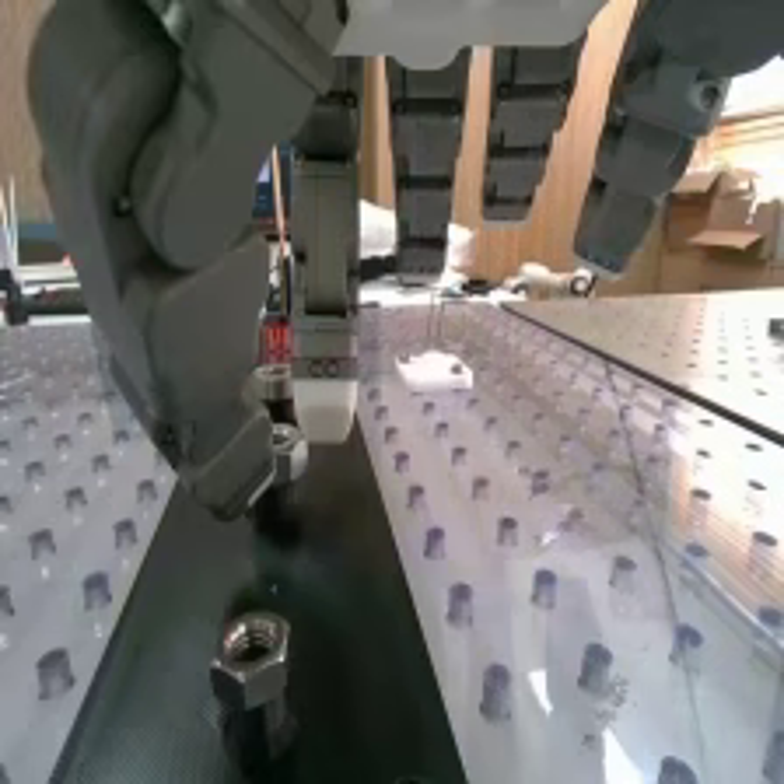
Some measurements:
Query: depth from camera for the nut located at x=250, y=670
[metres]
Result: 0.078 m
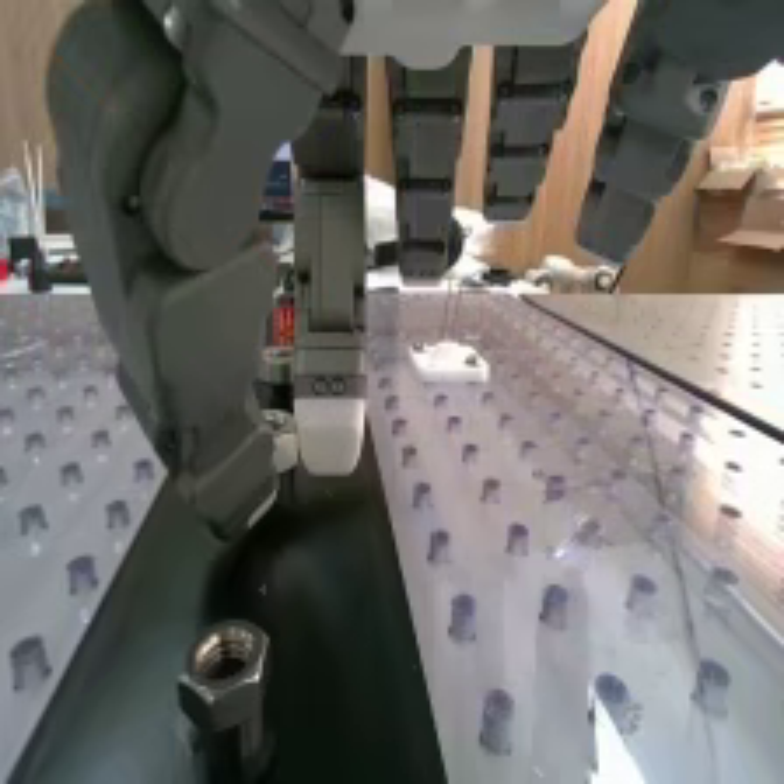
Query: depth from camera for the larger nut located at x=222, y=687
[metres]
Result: 0.070 m
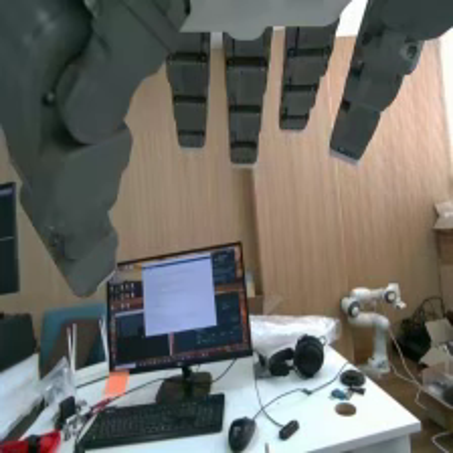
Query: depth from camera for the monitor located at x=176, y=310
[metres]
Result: 1.044 m
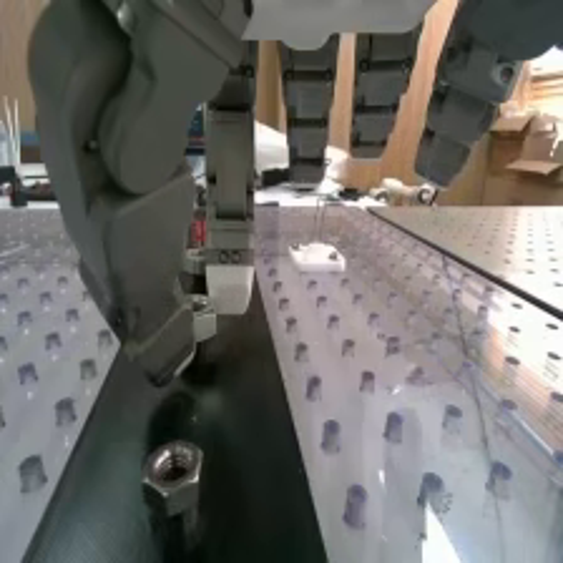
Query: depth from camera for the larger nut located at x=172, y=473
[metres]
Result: 0.083 m
